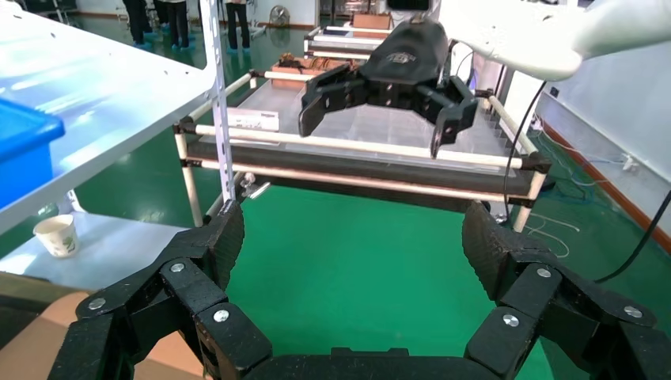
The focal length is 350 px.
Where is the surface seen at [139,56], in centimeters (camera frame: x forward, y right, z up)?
(61.1, -35.2, 24.6)

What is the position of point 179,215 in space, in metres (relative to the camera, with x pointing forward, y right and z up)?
(1.926, -0.882, -0.121)

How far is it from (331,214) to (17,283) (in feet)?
1.951

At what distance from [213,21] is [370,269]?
500 mm

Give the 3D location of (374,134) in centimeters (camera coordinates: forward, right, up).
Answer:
(112.7, 12.5, 19.3)

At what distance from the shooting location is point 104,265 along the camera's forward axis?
0.751m

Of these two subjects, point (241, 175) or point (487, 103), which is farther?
point (487, 103)

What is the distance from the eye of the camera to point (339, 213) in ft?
2.495

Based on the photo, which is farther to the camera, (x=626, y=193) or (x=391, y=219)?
(x=626, y=193)

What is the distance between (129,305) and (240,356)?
0.043 metres

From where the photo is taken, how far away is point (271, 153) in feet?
3.367

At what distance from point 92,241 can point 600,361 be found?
0.969 metres

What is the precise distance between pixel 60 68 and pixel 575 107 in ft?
11.027

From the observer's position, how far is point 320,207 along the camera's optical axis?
2.526 feet

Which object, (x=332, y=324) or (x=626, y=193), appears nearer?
(x=332, y=324)

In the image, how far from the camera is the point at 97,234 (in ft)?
2.722

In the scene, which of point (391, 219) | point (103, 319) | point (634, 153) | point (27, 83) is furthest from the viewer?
point (634, 153)

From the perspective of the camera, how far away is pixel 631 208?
2.165 m

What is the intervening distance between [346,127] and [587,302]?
1094 mm

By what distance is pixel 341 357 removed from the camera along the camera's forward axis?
0.241ft

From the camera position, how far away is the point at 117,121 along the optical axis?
0.456 meters

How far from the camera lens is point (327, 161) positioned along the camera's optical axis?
1.006 meters

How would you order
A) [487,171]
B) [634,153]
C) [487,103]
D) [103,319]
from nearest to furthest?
[103,319] < [487,171] < [487,103] < [634,153]
